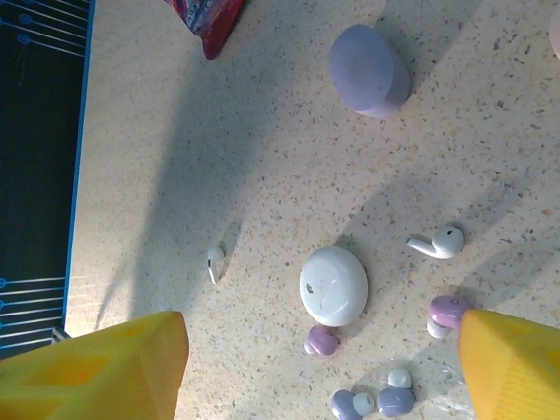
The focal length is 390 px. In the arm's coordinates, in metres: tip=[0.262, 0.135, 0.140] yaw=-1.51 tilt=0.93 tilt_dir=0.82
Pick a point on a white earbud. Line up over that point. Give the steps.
White earbud: pixel (437, 243)
Spot straight below the gripper: (503, 288)
Gap right in the picture ≈ -0.028 m
Gap up in the picture ≈ 0.023 m
Picture right, in the arm's axes = (cos(yaw), sin(yaw)) = (cos(-1.51), sin(-1.51)) = (0.061, -0.998)
Picture up, in the arm's axes = (-sin(yaw), cos(yaw)) = (0.998, 0.061)
Move = gap right · picture right + gap up · picture up = -0.028 · (0.061, -0.998) + 0.023 · (0.998, 0.061) = (0.021, 0.029) m
New position = tip + move = (0.262, 0.135) + (0.021, 0.029) = (0.283, 0.164) m
Distance to move = √(0.021² + 0.029²) = 0.036 m
Lined up before the move (within 0.02 m)? 0.036 ≥ 0.02, so no
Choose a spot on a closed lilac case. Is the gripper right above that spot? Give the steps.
Closed lilac case: pixel (368, 70)
Spot straight below the gripper: (503, 288)
Gap right in the picture ≈ -0.056 m
Gap up in the picture ≈ 0.122 m
Picture right, in the arm's axes = (cos(yaw), sin(yaw)) = (cos(-1.51), sin(-1.51)) = (0.061, -0.998)
Picture up, in the arm's axes = (-sin(yaw), cos(yaw)) = (0.998, 0.061)
Move = gap right · picture right + gap up · picture up = -0.056 · (0.061, -0.998) + 0.122 · (0.998, 0.061) = (0.118, 0.063) m
New position = tip + move = (0.262, 0.135) + (0.118, 0.063) = (0.380, 0.198) m
Distance to move = √(0.118² + 0.063²) = 0.134 m
Lined up (within 0.02 m)? 0.134 ≥ 0.02, so no
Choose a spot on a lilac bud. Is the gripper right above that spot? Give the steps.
Lilac bud: pixel (322, 339)
Spot straight below the gripper: (503, 288)
Gap right in the picture ≈ -0.111 m
Gap up in the picture ≈ -0.037 m
Picture right, in the arm's axes = (cos(yaw), sin(yaw)) = (cos(-1.51), sin(-1.51)) = (0.061, -0.998)
Picture up, in the arm's axes = (-sin(yaw), cos(yaw)) = (0.998, 0.061)
Move = gap right · picture right + gap up · picture up = -0.111 · (0.061, -0.998) + (-0.037) · (0.998, 0.061) = (-0.044, 0.109) m
New position = tip + move = (0.262, 0.135) + (-0.044, 0.109) = (0.218, 0.244) m
Distance to move = √((-0.044)² + 0.109²) = 0.118 m
Lined up (within 0.02 m)? 0.118 ≥ 0.02, so no
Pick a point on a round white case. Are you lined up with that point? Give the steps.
Round white case: pixel (333, 285)
Spot straight below the gripper: (503, 288)
Gap right in the picture ≈ -0.092 m
Gap up in the picture ≈ -0.001 m
Picture right, in the arm's axes = (cos(yaw), sin(yaw)) = (cos(-1.51), sin(-1.51)) = (0.061, -0.998)
Picture up, in the arm's axes = (-sin(yaw), cos(yaw)) = (0.998, 0.061)
Move = gap right · picture right + gap up · picture up = -0.092 · (0.061, -0.998) + (-0.001) · (0.998, 0.061) = (-0.007, 0.092) m
New position = tip + move = (0.262, 0.135) + (-0.007, 0.092) = (0.255, 0.227) m
Distance to move = √((-0.007)² + 0.092²) = 0.092 m
Lined up (within 0.02 m)? 0.092 ≥ 0.02, so no
